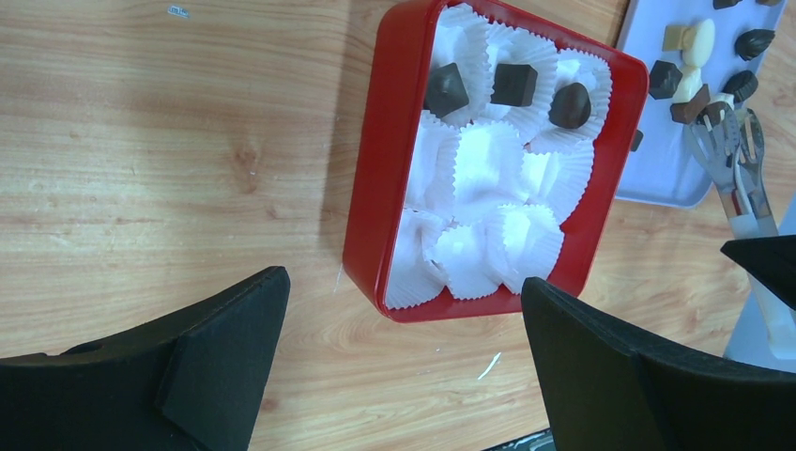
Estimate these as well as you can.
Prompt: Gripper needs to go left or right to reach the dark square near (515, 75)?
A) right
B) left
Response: A

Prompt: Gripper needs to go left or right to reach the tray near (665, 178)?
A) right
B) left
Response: A

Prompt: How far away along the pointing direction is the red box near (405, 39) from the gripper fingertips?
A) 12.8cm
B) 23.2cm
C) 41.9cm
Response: A

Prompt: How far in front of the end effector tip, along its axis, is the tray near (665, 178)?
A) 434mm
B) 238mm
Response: B

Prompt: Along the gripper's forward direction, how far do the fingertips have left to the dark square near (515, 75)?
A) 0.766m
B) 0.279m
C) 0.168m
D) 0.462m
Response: C

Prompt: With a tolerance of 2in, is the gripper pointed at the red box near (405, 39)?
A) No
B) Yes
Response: B

